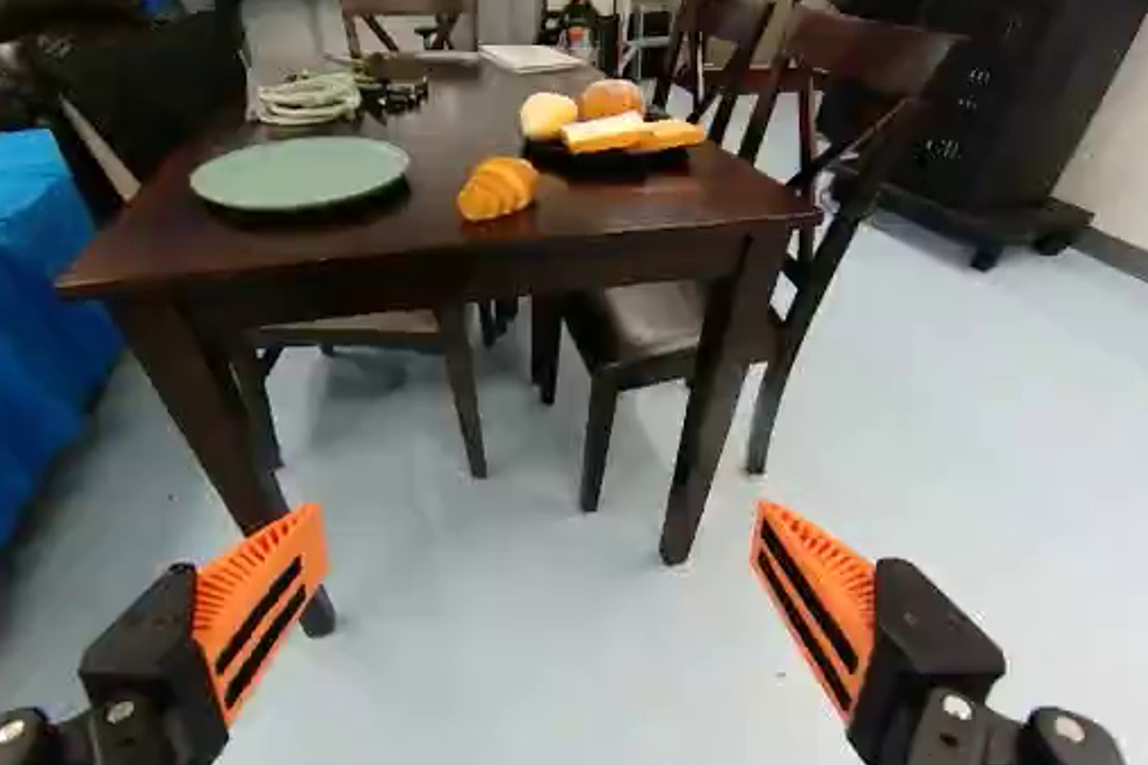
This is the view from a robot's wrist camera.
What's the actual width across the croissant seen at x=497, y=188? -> 6.7 centimetres
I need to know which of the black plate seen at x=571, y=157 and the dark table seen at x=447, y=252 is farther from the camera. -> The black plate
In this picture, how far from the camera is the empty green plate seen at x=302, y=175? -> 67.4 centimetres
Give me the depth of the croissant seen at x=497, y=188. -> 58.3 centimetres
